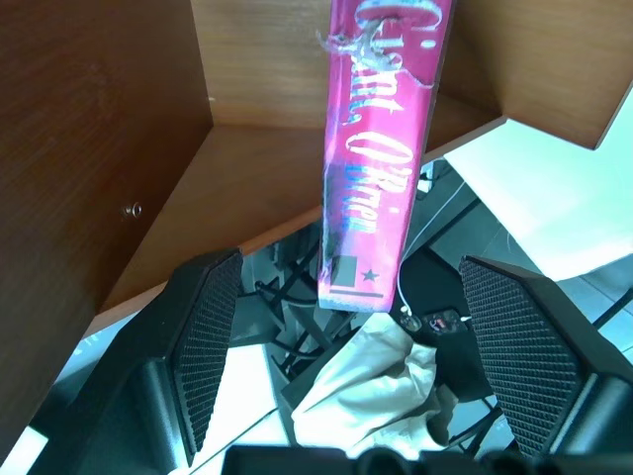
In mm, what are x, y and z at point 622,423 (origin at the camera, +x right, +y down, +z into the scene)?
(49, 29, 61)

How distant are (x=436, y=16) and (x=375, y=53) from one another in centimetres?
1.9

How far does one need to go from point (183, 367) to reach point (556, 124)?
1.019 feet

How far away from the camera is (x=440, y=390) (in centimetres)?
105.9

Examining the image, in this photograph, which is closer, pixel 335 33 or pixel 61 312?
pixel 335 33

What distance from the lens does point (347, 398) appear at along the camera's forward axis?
1.06 meters

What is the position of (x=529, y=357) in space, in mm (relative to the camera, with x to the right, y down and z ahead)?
(42, 23, 76)

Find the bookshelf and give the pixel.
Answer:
(109, 128)

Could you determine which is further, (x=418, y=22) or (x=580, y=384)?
(x=418, y=22)

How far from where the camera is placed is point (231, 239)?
195mm

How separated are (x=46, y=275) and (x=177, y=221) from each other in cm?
8.4

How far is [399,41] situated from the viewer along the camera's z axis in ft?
0.33

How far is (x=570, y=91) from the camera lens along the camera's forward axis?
0.26 meters

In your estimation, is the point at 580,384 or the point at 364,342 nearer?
the point at 580,384

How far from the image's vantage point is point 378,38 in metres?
0.10

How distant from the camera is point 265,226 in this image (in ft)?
0.66

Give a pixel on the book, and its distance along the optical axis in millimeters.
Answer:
(382,139), 111 millimeters

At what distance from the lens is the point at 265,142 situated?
0.905 feet

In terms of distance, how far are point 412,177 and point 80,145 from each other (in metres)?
0.13
